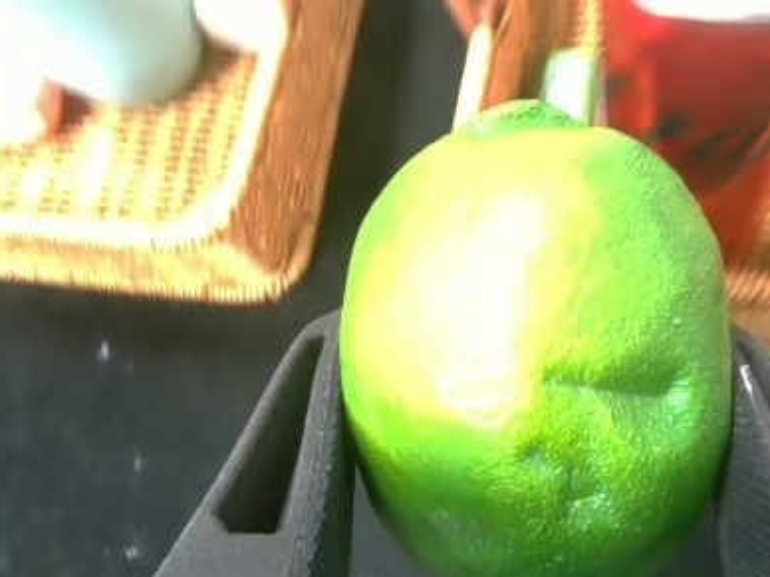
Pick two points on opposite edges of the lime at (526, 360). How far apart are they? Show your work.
Physical size ≈ 6.3 cm
Opposite edges: (342, 377), (730, 343)
Size in the image = √((730 - 342)² + (377 - 343)²) = 389 px
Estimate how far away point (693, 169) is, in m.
0.162
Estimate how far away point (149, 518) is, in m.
0.268
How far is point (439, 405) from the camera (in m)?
0.090
